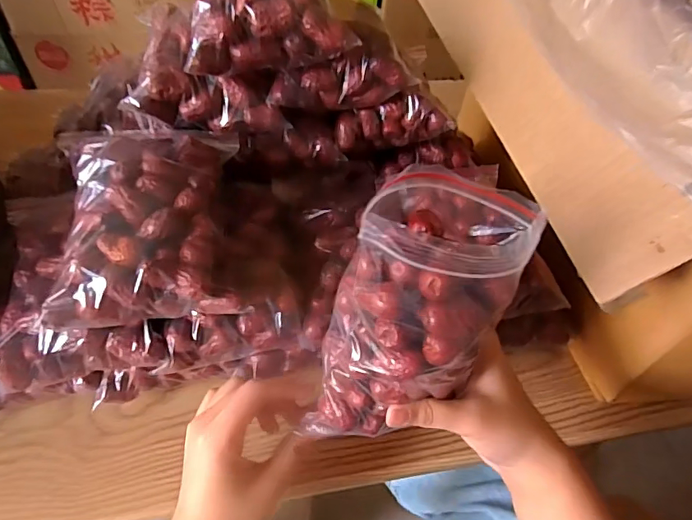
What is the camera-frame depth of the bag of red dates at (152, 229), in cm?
33.4
